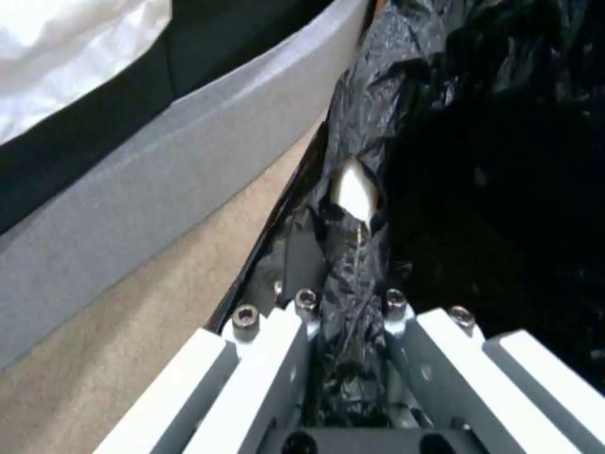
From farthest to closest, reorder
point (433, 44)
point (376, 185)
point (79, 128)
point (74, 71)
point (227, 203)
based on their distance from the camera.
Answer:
point (227, 203)
point (79, 128)
point (74, 71)
point (433, 44)
point (376, 185)

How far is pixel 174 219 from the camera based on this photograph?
1.761 feet

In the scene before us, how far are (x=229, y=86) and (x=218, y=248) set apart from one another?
0.217m

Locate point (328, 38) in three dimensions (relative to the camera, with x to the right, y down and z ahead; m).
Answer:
(0.056, -0.310, 0.678)

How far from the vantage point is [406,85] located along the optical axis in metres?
0.143

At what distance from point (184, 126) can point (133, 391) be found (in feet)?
0.983

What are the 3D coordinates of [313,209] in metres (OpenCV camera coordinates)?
(0.004, -0.005, 0.125)

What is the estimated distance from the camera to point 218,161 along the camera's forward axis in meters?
0.555

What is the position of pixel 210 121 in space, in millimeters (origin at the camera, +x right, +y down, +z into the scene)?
(-149, -128, 501)

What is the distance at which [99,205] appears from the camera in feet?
1.366

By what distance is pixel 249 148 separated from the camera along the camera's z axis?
0.609 meters

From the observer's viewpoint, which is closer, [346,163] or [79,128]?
[346,163]

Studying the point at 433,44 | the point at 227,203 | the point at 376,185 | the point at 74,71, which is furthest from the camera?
the point at 227,203

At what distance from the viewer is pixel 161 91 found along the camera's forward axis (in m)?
0.438

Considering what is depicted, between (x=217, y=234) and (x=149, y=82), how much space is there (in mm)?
239

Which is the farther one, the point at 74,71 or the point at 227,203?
the point at 227,203

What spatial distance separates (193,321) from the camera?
50.0cm

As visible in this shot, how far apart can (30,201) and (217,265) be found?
0.274m

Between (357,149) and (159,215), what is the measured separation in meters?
0.457

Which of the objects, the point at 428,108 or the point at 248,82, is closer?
the point at 428,108

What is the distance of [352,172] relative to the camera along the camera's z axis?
0.123 metres

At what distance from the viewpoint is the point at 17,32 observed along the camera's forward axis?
0.226 metres

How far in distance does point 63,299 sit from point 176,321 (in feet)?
0.516
